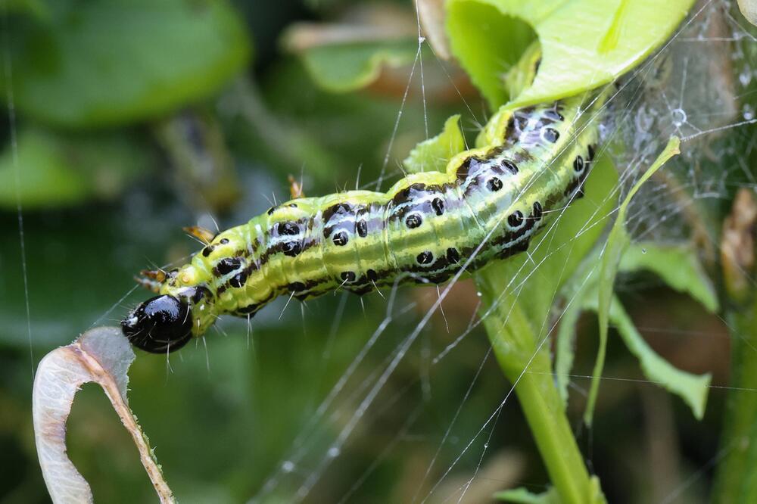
Prompt: From where this photo was taken, how far away is the caterpillar body segment? Use a full sentence.
Response: The distance between the lens and the caterpillar body segment is 7.0 cm.

Prompt: what is distance of the chewed leaf at (611, 268) to the camera
Use a full sentence.
Response: From where the picture was taken, the chewed leaf at (611, 268) is about 6.7 cm away.

Prompt: What's the distance between the chewed leaf at (611, 268) and the caterpillar body segment at (387, 227)? Use a full sentence.
Response: Measured point to point, the chewed leaf at (611, 268) and the caterpillar body segment at (387, 227) are 1.3 cm apart.

Prompt: What depth would a depth sensor at the camera report for pixel (736, 103)? Use a full sentence.
Response: From where the picture was taken, pixel (736, 103) is about 8.1 cm away.

Prompt: So how far away from us is pixel (368, 262) in this picture? Use a full sentence.
Response: Relative to the camera, pixel (368, 262) sits at a depth of 7.0 cm.

Prompt: Pixel (253, 250) — depth? Use a full sentence.
Response: Relative to the camera, pixel (253, 250) sits at a depth of 7.3 cm.

Prompt: How far off is pixel (676, 248) from whoever took this picture? Use a full sentence.
Response: Looking through the camera, pixel (676, 248) is about 8.6 cm away.

Prompt: Checking: how far is pixel (368, 262) from pixel (736, 103)? Use a full sentence.
Response: distance from pixel (368, 262) to pixel (736, 103) is roughly 2.9 cm

